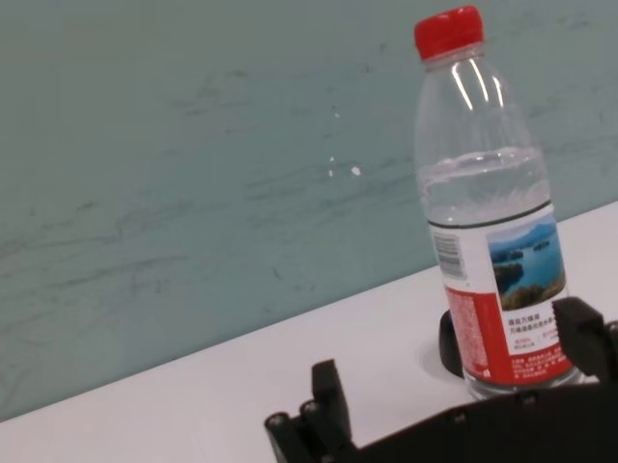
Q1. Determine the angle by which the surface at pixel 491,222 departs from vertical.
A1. 4°

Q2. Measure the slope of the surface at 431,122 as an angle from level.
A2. 72°

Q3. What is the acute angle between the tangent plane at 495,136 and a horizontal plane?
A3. 70°

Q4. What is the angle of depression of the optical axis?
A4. 13°

